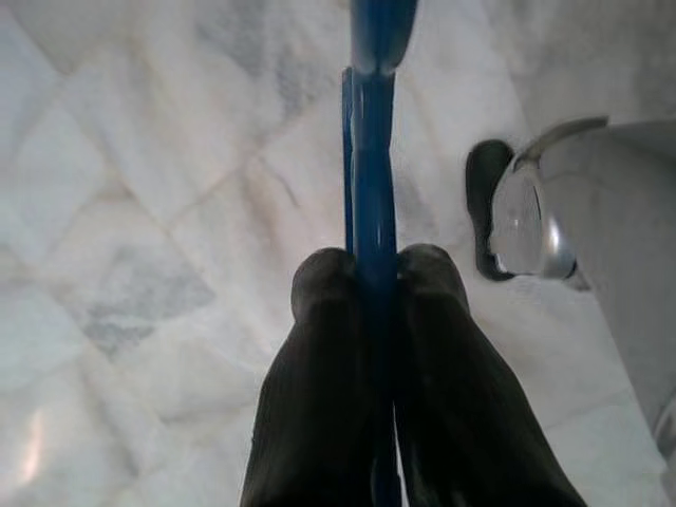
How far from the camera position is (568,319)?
59.9 centimetres

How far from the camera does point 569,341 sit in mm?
609

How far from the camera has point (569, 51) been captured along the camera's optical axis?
20.58 inches

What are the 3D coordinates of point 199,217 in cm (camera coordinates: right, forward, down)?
(-21.0, 64.1, -5.5)

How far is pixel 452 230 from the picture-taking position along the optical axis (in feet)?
1.939

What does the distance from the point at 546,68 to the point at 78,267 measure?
0.745 metres

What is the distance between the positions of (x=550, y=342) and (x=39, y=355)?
0.842m

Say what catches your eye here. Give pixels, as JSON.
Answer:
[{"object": "blue hanger", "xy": [371, 126]}]

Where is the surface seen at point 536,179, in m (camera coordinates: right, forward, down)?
(0.124, 0.264, -0.047)

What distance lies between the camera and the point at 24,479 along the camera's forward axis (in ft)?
2.729

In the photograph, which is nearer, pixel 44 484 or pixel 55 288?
pixel 55 288

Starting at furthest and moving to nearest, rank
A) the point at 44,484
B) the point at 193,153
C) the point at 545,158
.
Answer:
the point at 44,484, the point at 193,153, the point at 545,158

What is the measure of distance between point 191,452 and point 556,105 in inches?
30.74

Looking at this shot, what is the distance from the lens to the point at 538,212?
26.3 centimetres

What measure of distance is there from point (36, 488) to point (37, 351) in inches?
12.39

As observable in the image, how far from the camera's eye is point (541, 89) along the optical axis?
53.6 cm

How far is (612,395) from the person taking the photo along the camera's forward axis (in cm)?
61.8

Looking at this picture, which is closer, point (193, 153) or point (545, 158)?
point (545, 158)
